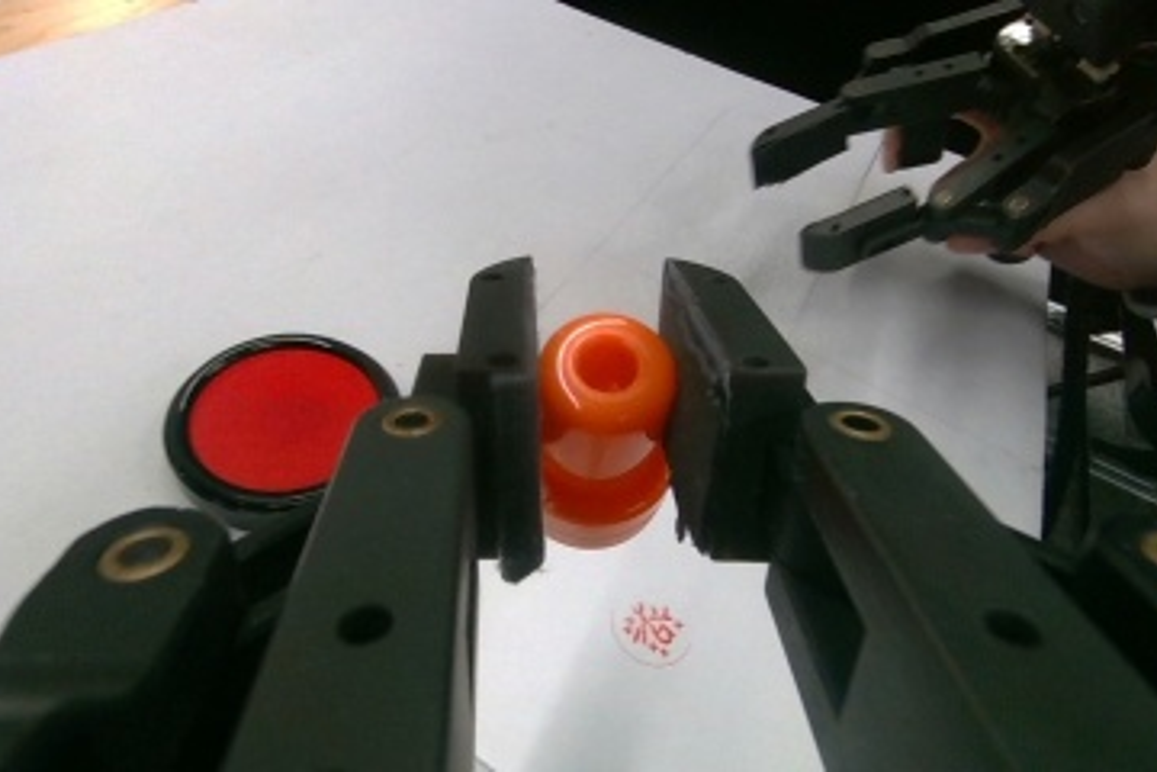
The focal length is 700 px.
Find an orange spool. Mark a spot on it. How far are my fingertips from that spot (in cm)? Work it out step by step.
Where the fingertips would meet: pixel (580, 356), depth ≈ 10.8 cm
Orange spool: pixel (609, 374), depth ≈ 10.2 cm
Forward = object depth - fingertip depth = 10.2 - 10.8 = -0.6 cm
Right of the fingertips ≈ 0.4 cm
Down from the fingertips ≈ 0.3 cm
Straight-line distance = √(forward² + right² + down²) = √((-0.6)² + 0.4² + 0.3²) = 0.8 cm
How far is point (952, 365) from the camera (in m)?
0.30
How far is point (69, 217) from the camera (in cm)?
26.8
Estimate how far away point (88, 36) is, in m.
0.36
